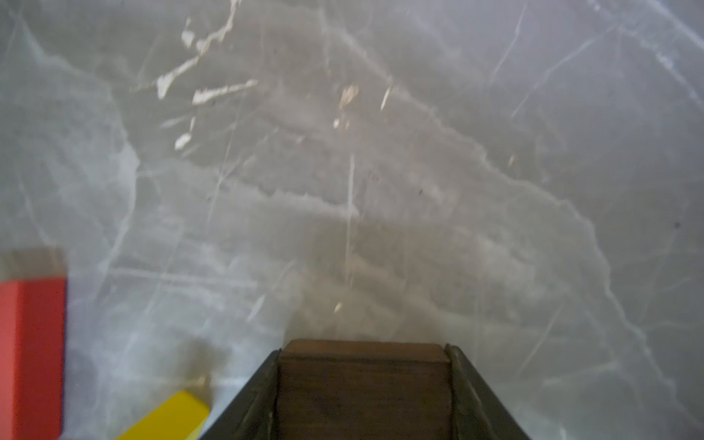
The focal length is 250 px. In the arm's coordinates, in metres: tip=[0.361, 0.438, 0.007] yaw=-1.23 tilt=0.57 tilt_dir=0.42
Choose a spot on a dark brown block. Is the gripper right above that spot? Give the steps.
Dark brown block: at (363, 388)
Spot straight below the gripper: (360, 362)
Error right in the image ≈ 0.001 m
Error up in the image ≈ 0.001 m
Image right, in the arm's axes = (cos(yaw), sin(yaw)) = (cos(-1.23), sin(-1.23)) = (0.334, -0.942)
Image up, in the arm's axes = (-sin(yaw), cos(yaw)) = (0.942, 0.334)
Move = error right × image right + error up × image up = 0.001 × (0.334, -0.942) + 0.001 × (0.942, 0.334) = (0.001, -0.001) m
Goal = tip + move = (0.361, 0.438) + (0.001, -0.001) = (0.362, 0.437) m
Length of the move = √(0.001² + (-0.001)²) = 0.001 m
Lined up (within 0.02 m)? 0.001 < 0.02, so yes
